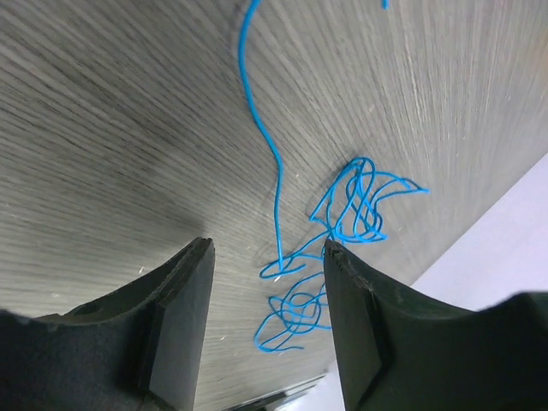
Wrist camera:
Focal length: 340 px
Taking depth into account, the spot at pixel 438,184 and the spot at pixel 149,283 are 31.2 cm apart.
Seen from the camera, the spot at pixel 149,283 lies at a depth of 9.2 cm.
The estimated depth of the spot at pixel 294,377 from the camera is 51.9 cm.
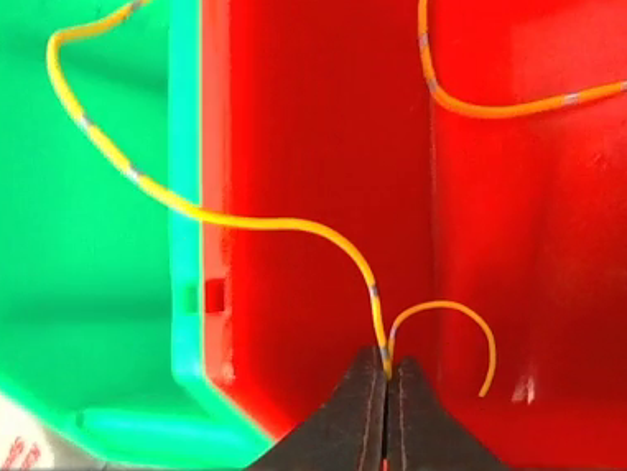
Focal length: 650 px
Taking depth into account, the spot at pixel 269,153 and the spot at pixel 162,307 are 12.3 cm apart.
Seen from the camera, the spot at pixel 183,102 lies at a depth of 14.9 cm.
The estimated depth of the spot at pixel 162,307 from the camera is 24.9 cm.
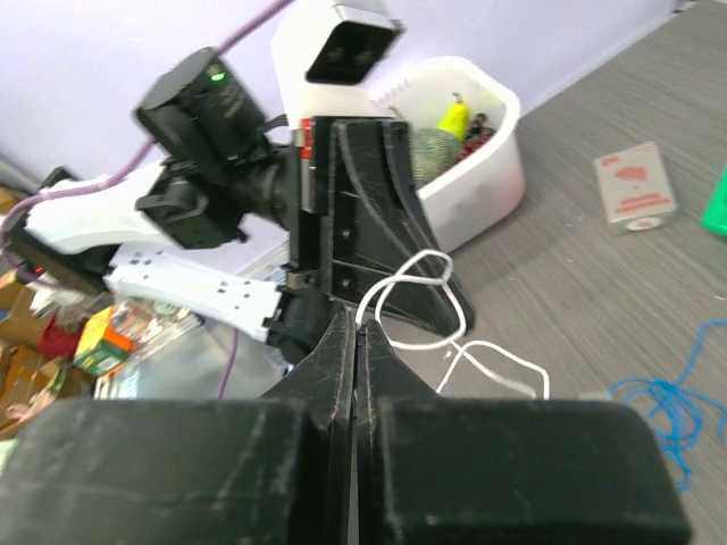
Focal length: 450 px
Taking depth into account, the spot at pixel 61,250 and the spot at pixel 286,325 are 24.7 cm apart.
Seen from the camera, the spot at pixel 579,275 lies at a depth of 52.3 cm.
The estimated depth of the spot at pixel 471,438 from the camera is 3.3 cm.
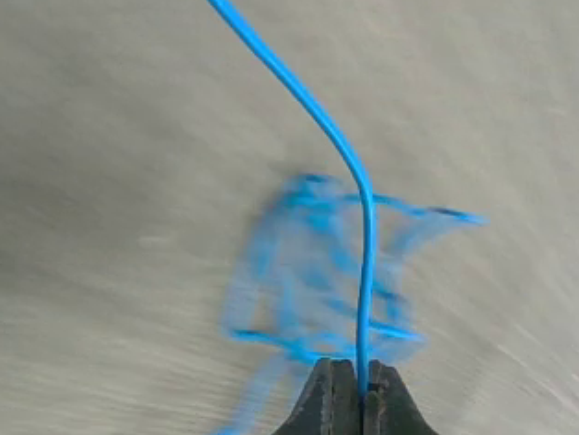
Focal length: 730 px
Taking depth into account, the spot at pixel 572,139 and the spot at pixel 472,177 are 8.7 cm apart.
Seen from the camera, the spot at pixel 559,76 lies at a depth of 29.7 cm.
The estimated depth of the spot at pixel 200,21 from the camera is 16.2 cm.
